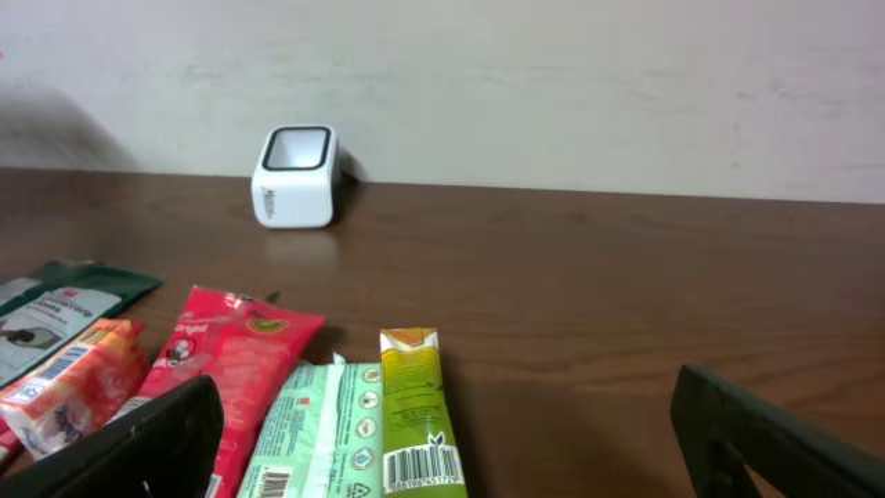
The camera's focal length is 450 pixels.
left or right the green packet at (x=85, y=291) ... left
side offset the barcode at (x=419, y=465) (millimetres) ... left: 9
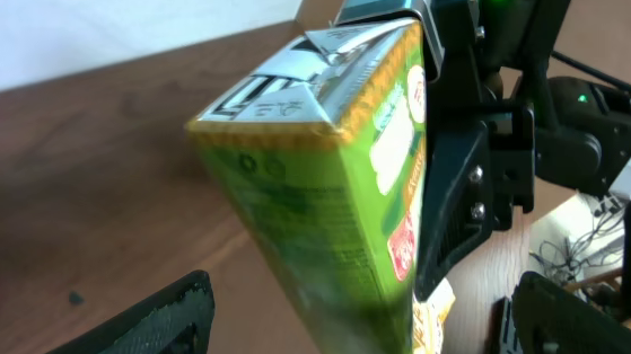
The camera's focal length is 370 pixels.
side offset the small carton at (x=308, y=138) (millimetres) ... left: 7
